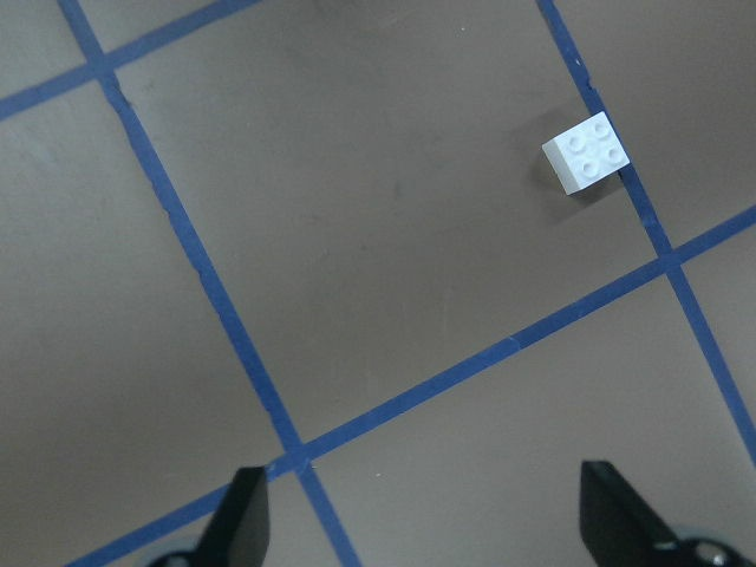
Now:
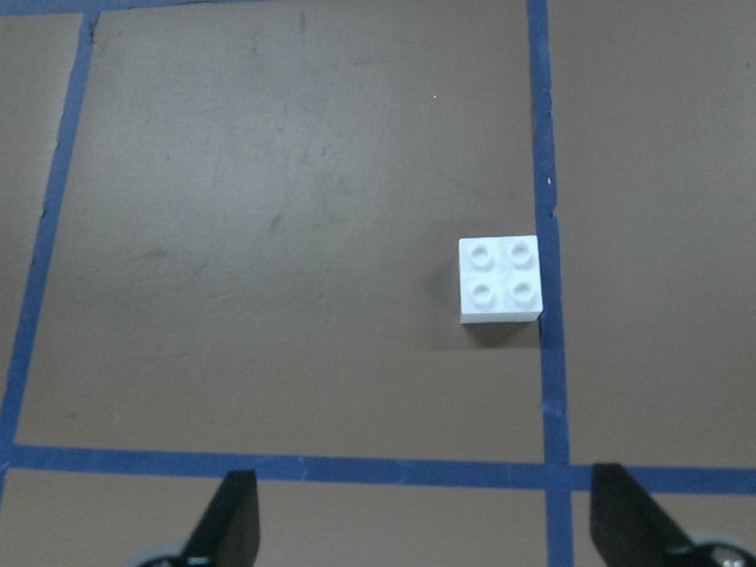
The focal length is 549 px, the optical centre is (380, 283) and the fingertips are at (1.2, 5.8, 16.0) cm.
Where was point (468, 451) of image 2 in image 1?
[611, 275]
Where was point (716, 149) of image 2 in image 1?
out of view
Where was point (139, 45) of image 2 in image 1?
[181, 88]
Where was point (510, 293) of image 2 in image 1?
[607, 160]
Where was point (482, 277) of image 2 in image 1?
[583, 157]
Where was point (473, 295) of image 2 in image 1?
[583, 172]
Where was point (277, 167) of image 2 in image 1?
[370, 142]
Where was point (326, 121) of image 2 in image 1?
[386, 85]
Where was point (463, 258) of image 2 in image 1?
[564, 150]
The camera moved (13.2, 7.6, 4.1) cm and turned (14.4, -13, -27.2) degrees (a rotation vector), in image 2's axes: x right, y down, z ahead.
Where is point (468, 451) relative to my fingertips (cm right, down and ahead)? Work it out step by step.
Same point in image 1: (611, 275)
Lens distortion: small
Without the rotation = (611, 275) rotated by (-14.4, 13, 27.2) degrees = (728, 582)
Parallax in x = 728 - 468 = 260 px
Pixels from centre = 728 - 380 = 348 px
Depth = (focal length · move right - pixels from centre · move ahead) / parallax = (549 · 13.2 - 348 · 4.1) / 260 = (7246.8 - 1426.8) / 260 = 5820 / 260 = 22.4 cm
Right of the camera = (x - centre x) · depth / focal length = (468 - 380) · 22.4 / 549 = 3.6 cm
Down from the camera = (y - centre y) · depth / focal length = (451 - 283) · 22.4 / 549 = 6.9 cm
From the fingertips = (right, down, depth) - fingertips = (3.6, 6.9, 22.4) - (1.2, 5.8, 16.0) = (2.4, 1.1, 6.4) cm
Is that point where the fingertips would close? no
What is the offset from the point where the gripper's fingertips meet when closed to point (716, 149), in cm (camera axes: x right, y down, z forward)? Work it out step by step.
Same point in image 1: out of view, so can't triangulate
Depth ≈ 24.7 cm
Right of the camera = (x - centre x) · depth / focal length = (716 - 380) · 24.7 / 549 = 15.1 cm
Down from the camera = (y - centre y) · depth / focal length = (149 - 283) · 24.7 / 549 = -6.0 cm
From the fingertips = (right, down, depth) - fingertips = (15.1, -6.0, 24.7) - (1.2, 5.8, 16.0) = (13.9, -11.8, 8.7) cm
Is that point where the fingertips would close? no
